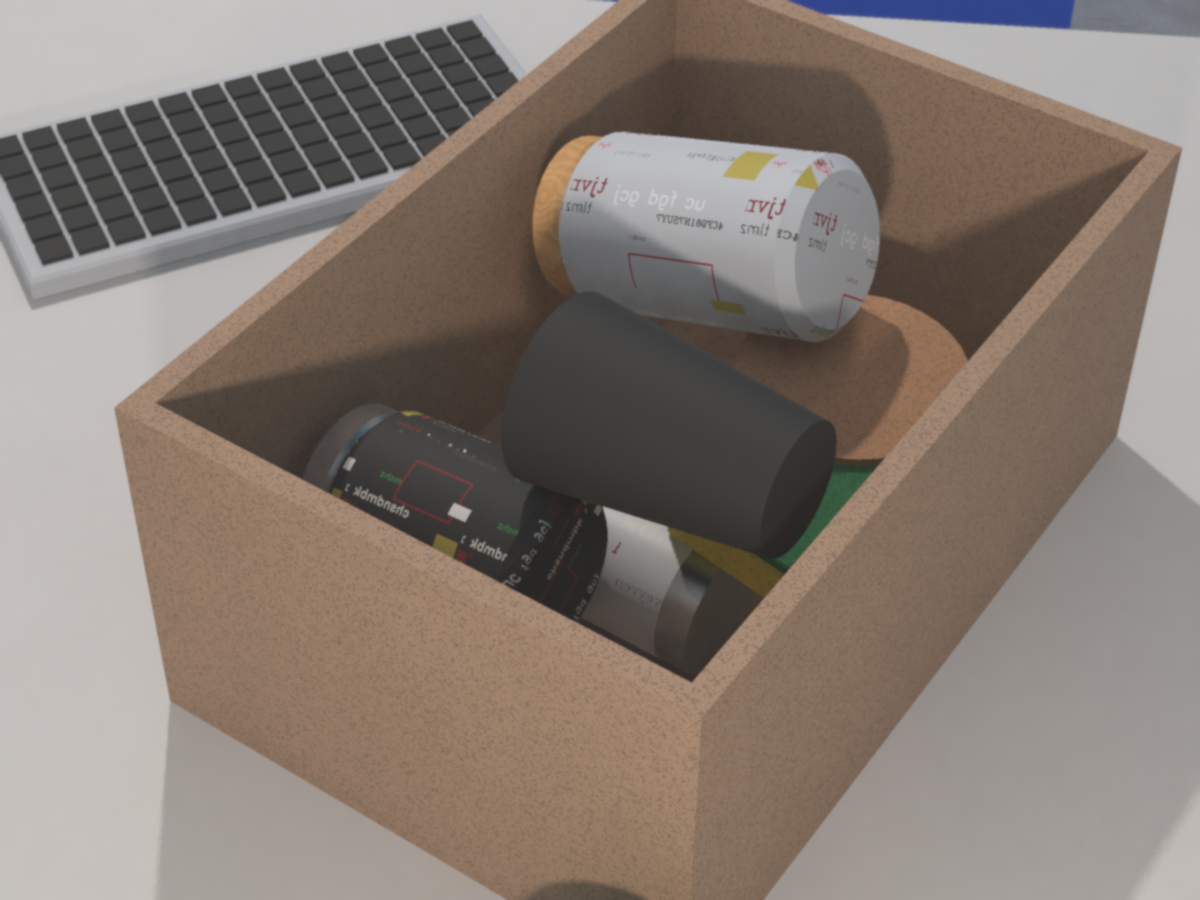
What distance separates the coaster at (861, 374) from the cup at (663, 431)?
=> It's about 16 cm.
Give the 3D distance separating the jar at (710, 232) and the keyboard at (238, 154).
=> It's about 37 cm.
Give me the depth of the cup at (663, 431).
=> Around 84 cm.
